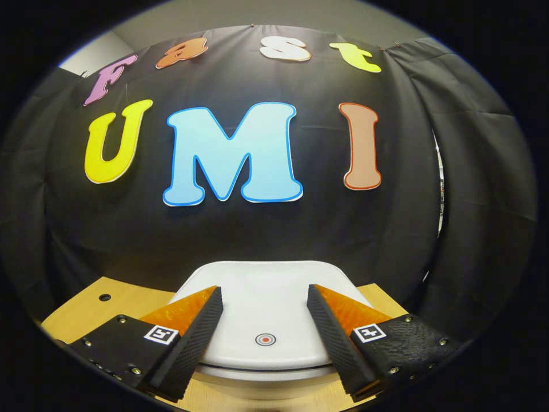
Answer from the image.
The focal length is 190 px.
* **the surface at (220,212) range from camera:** 0.435 meters
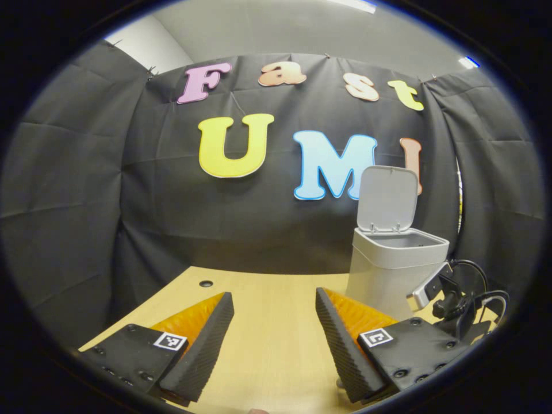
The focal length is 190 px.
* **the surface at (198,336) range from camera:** 0.067 meters
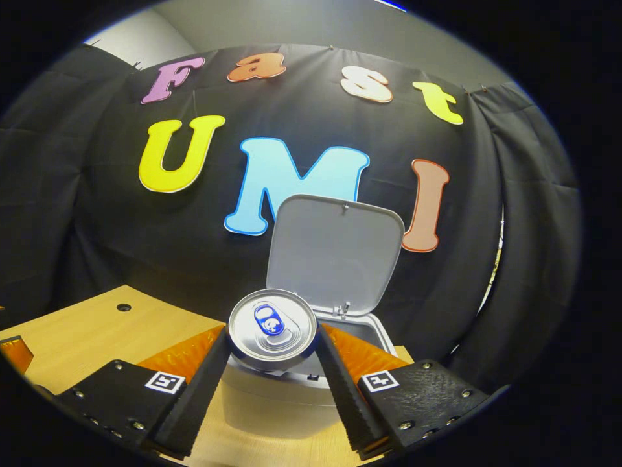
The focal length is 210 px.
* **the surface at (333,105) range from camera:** 0.512 meters
